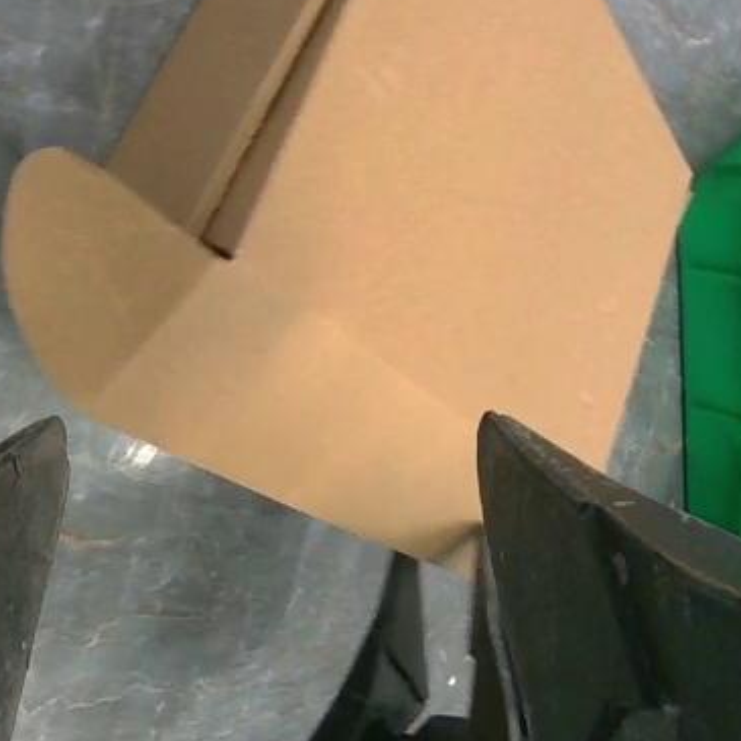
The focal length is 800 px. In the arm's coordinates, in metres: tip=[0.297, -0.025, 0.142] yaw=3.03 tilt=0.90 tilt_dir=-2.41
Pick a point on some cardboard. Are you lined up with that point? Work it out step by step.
Cardboard: at (451, 193)
Where the gripper would land, going straight down: (80, 347)
Offset right in the picture ≈ 0.134 m
Offset up in the picture ≈ 0.032 m
Picture right, in the arm's axes = (cos(yaw), sin(yaw)) = (cos(3.03), sin(3.03)) = (-0.994, 0.111)
Picture up, in the arm's axes = (-sin(yaw), cos(yaw)) = (-0.111, -0.994)
Move = offset right * picture right + offset up * picture up = 0.134 * (-0.994, 0.111) + 0.032 * (-0.111, -0.994) = (-0.137, -0.017) m
Target = tip + move = (0.297, -0.025) + (-0.137, -0.017) = (0.160, -0.042) m
Length of the move = sqrt((-0.137)^2 + (-0.017)^2) = 0.138 m
Lined up (within 0.02 m)? 0.138 >= 0.02, so no
